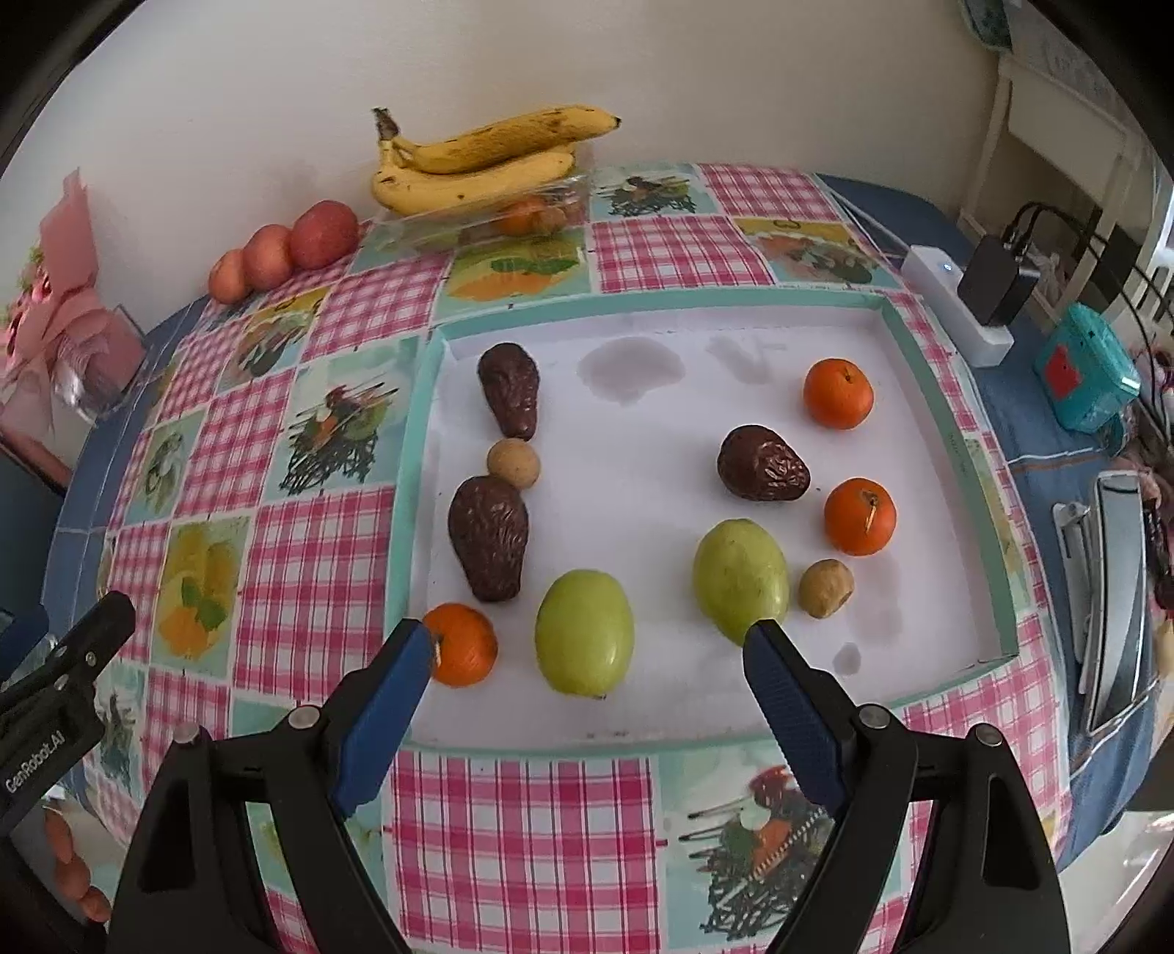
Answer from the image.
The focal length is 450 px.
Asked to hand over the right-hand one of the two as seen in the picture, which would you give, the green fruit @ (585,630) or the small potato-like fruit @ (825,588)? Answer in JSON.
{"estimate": "the small potato-like fruit"}
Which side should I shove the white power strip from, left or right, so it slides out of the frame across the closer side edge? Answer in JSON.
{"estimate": "left"}
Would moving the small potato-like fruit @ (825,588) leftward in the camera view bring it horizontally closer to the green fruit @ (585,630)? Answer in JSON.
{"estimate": "yes"}
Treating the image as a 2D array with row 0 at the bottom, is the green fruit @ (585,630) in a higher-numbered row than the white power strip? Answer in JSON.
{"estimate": "no"}
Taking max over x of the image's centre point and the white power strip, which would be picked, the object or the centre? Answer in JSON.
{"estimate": "the object"}
